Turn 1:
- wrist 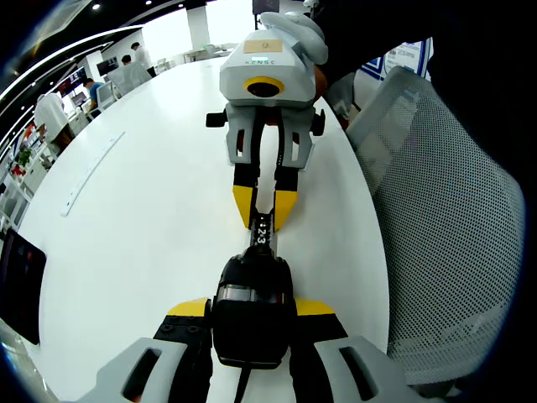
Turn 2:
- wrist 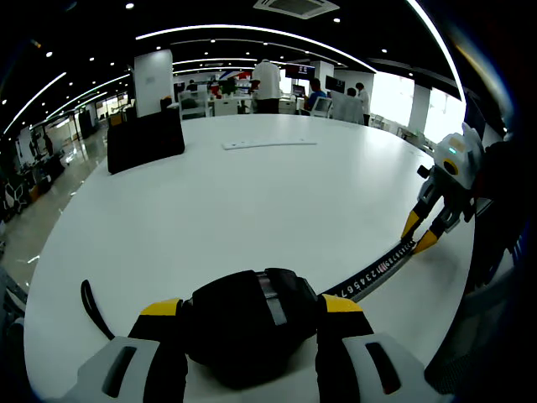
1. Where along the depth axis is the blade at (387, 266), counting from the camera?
16.8 cm.
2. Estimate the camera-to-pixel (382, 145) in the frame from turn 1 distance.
24.6 cm.
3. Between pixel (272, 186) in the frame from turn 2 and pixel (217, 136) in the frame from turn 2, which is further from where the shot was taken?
Pixel (217, 136) in the frame from turn 2.
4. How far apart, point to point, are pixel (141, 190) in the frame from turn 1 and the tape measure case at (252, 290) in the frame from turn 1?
25.5 cm.
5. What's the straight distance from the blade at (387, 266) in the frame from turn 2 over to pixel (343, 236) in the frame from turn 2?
7.5 cm.
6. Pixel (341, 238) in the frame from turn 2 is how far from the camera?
21.8 cm.
